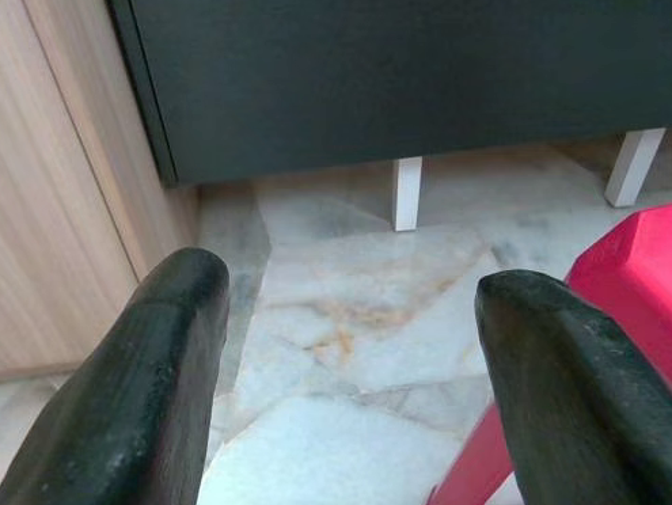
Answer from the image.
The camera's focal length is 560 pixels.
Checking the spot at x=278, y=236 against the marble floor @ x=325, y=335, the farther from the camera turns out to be the spot at x=278, y=236.
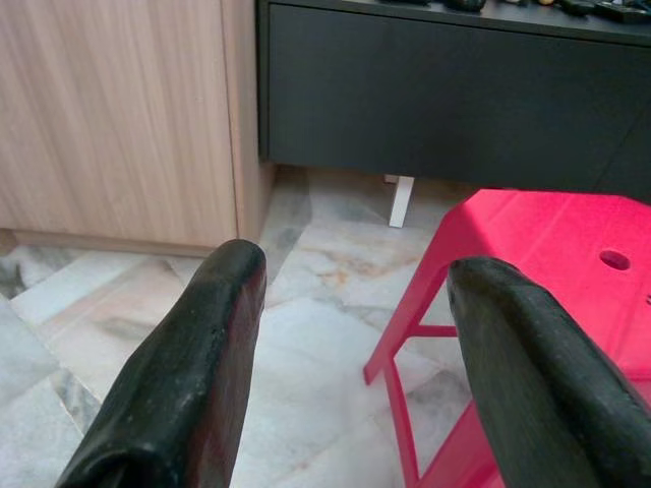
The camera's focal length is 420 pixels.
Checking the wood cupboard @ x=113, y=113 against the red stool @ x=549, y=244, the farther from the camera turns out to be the wood cupboard.
